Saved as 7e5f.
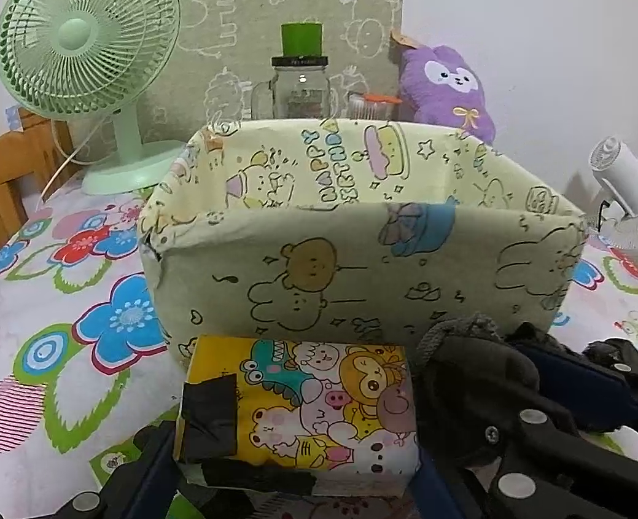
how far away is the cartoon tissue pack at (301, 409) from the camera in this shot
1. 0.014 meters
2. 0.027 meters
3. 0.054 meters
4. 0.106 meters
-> 4. 0.106 meters
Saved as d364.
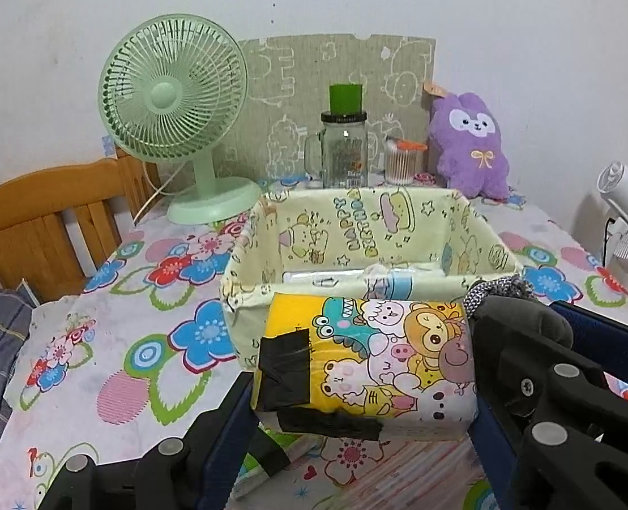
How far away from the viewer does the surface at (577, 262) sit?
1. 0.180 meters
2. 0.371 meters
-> 2. 0.371 meters
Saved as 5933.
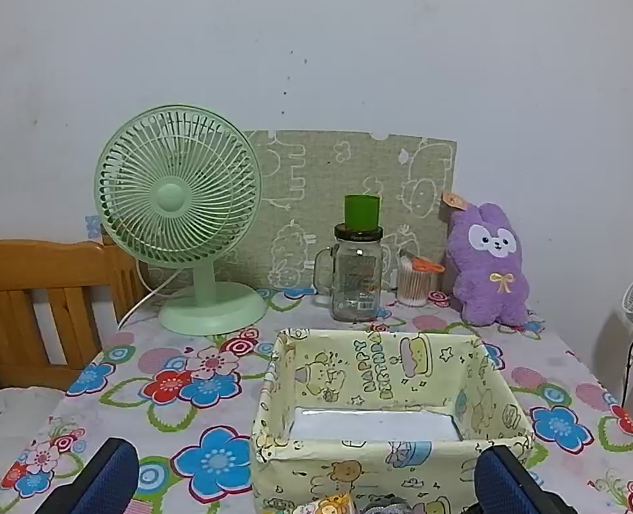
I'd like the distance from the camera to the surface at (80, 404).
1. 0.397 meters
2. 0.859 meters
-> 1. 0.397 meters
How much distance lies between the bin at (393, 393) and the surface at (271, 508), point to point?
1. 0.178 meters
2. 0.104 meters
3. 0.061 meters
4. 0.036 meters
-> 1. 0.178 meters
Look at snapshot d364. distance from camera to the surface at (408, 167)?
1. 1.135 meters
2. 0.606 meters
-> 2. 0.606 meters
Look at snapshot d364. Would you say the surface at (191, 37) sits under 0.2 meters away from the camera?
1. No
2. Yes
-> 1. No
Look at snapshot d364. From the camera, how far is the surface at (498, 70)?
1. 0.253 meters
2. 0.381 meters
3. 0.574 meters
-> 3. 0.574 meters
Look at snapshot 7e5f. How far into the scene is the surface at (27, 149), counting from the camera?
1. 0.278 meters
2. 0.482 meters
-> 2. 0.482 meters
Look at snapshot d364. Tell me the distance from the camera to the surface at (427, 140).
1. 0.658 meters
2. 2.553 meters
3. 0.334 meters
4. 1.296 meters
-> 1. 0.658 meters
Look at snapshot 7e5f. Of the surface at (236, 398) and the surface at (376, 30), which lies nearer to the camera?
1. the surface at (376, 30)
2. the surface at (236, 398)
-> 2. the surface at (236, 398)
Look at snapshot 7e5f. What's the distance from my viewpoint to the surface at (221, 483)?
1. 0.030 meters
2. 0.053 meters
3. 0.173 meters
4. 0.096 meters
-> 4. 0.096 meters
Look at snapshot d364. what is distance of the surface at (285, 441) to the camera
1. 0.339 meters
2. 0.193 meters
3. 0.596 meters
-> 2. 0.193 meters
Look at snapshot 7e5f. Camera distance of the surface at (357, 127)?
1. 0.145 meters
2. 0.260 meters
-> 2. 0.260 meters
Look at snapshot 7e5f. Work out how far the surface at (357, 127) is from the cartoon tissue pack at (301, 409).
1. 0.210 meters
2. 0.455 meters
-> 1. 0.210 meters
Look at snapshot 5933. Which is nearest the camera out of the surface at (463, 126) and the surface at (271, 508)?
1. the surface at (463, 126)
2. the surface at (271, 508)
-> 2. the surface at (271, 508)
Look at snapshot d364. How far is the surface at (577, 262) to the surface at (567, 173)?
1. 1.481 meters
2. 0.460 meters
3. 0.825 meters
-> 2. 0.460 meters
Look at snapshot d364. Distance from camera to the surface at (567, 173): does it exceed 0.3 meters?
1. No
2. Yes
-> 2. Yes
